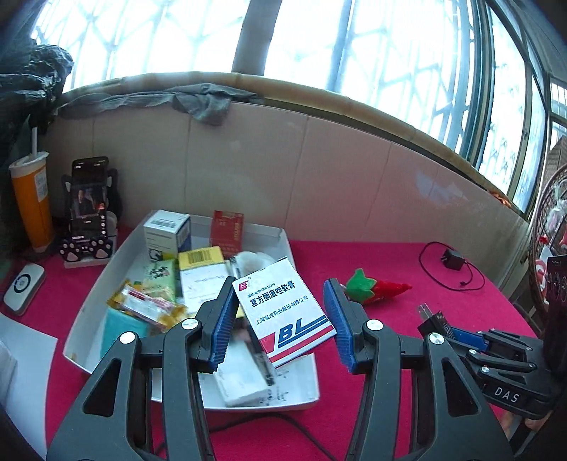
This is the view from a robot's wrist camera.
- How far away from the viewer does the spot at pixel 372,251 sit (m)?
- 0.481 m
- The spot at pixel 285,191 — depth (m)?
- 0.404 m
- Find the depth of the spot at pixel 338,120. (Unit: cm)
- 38.2 cm
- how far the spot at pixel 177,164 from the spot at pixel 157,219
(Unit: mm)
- 125 mm
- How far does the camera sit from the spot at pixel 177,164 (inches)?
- 13.0 in
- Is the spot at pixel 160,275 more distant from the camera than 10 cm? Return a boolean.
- true
